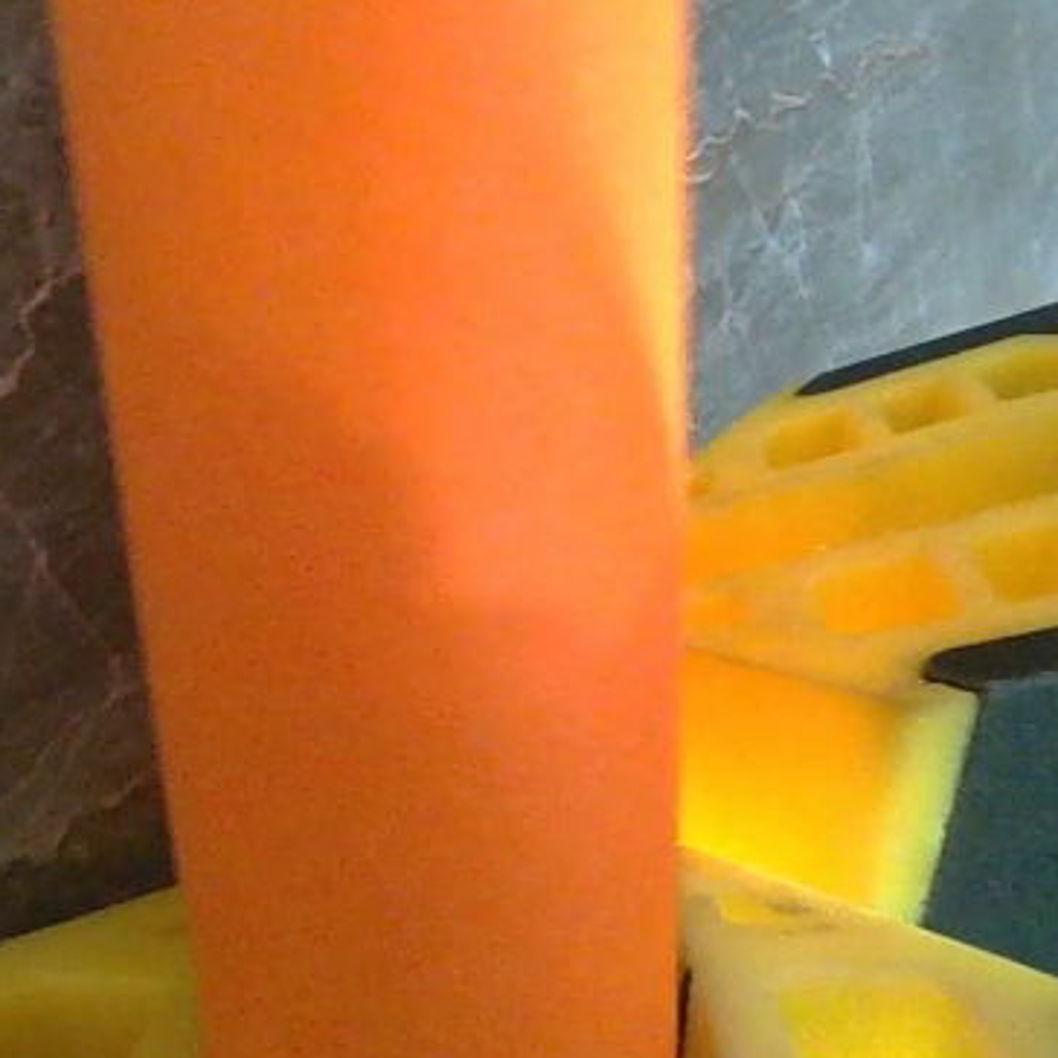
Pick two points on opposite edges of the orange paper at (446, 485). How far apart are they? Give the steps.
Actual span: about 2.5 cm
Edges: (123, 485), (681, 485)
Span in the image = 681 - 123 = 558 px
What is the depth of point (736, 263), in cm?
14.7
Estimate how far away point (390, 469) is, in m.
0.046
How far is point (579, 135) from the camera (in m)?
0.044
